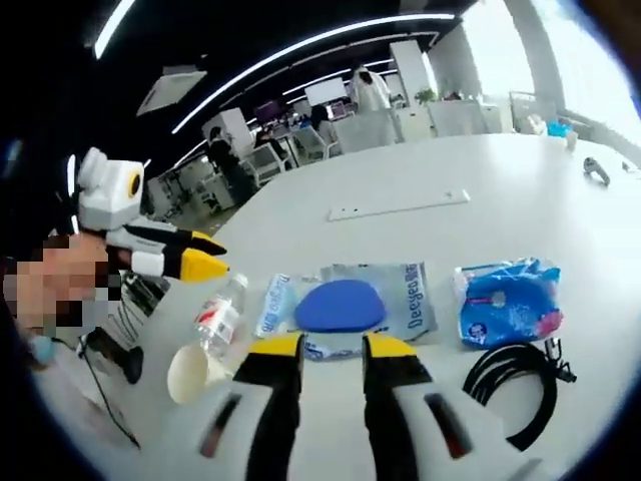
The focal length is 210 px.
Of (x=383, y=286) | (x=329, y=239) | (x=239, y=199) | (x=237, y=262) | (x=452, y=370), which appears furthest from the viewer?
(x=239, y=199)

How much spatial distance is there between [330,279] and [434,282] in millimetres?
138

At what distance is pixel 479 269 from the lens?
216mm

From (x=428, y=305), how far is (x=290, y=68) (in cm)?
583.1

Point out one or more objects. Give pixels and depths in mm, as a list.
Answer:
- blue disc (340, 304): 242 mm
- bottle (218, 316): 241 mm
- table (421, 230): 319 mm
- white strip (400, 205): 399 mm
- blue packet (506, 301): 153 mm

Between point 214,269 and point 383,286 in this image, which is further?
point 383,286

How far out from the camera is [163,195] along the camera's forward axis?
13.424ft

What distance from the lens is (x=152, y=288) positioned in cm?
49.1

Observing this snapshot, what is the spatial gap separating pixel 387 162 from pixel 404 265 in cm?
50.5

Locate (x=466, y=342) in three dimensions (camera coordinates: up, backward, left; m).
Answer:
(-0.093, -0.151, -0.128)

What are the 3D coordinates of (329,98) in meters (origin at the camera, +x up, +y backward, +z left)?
(2.197, -2.650, 0.018)

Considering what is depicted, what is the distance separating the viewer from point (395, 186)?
47.7 cm

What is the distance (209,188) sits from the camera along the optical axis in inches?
149.38

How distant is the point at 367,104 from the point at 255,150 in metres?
1.521

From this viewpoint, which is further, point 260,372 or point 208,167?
point 208,167

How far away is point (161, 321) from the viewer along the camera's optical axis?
0.350 m

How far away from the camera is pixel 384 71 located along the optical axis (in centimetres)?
406.3

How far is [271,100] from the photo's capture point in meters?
2.852
